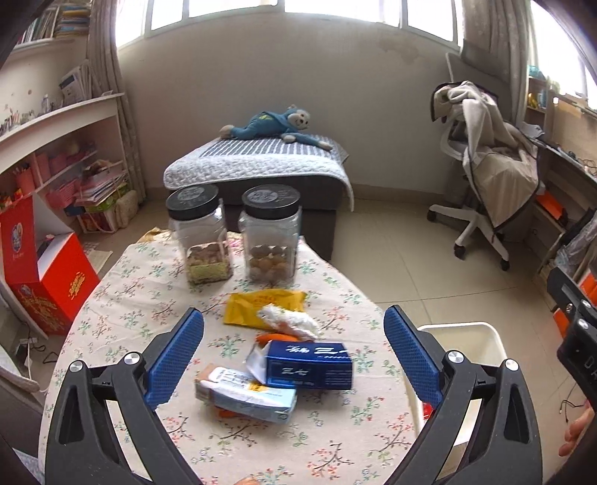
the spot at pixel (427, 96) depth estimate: 89.5 cm
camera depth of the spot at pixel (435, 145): 106.3 cm
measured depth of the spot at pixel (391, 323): 10.1 cm
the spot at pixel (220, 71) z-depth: 85.3 cm
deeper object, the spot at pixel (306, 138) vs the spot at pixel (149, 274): The spot at pixel (306, 138)
